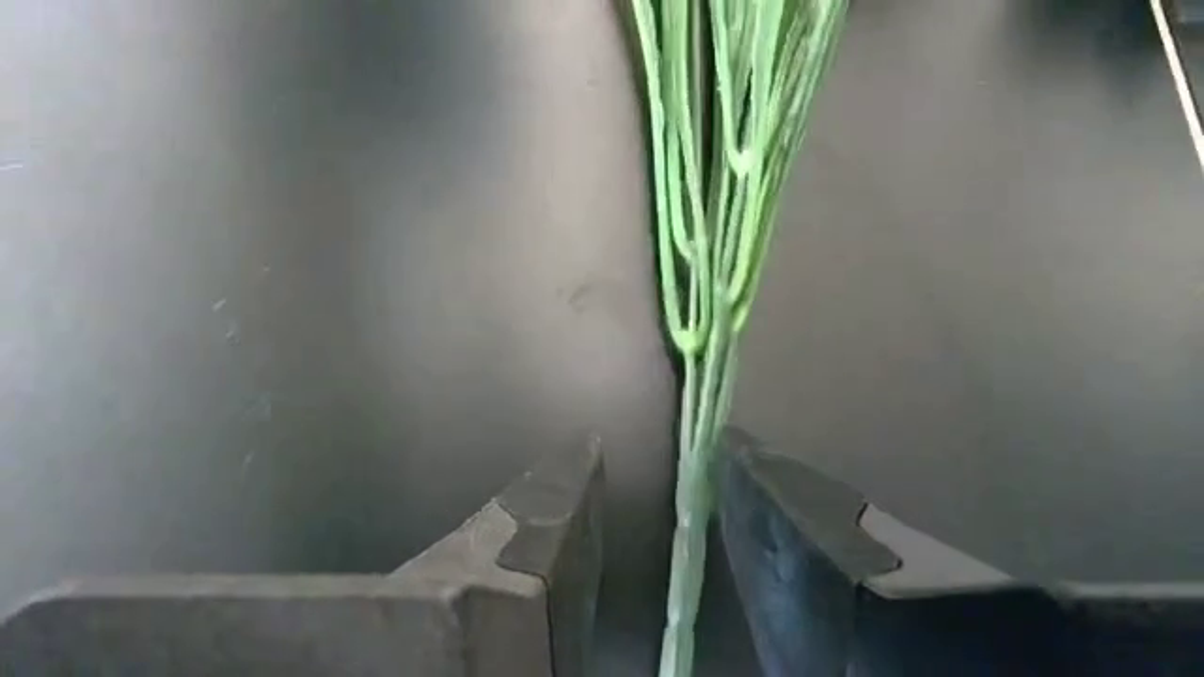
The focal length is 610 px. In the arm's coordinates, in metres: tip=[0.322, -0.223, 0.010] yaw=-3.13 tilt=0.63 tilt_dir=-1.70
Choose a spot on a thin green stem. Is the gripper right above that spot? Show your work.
Thin green stem: at (687, 407)
Going straight down, the gripper lands at: (653, 456)
Error right in the picture ≈ 0.006 m
Error up in the picture ≈ 0.009 m
Picture right, in the arm's axes = (cos(yaw), sin(yaw)) = (cos(-3.13), sin(-3.13)) = (-1.000, -0.012)
Picture up, in the arm's axes = (-sin(yaw), cos(yaw)) = (0.012, -1.000)
Move = error right * picture right + error up * picture up = 0.006 * (-1.000, -0.012) + 0.009 * (0.012, -1.000) = (-0.006, -0.009) m
Target = tip + move = (0.322, -0.223) + (-0.006, -0.009) = (0.316, -0.232) m
Length of the move = sqrt((-0.006)^2 + (-0.009)^2) = 0.011 m
Lined up (within 0.02 m)? 0.011 < 0.02, so yes
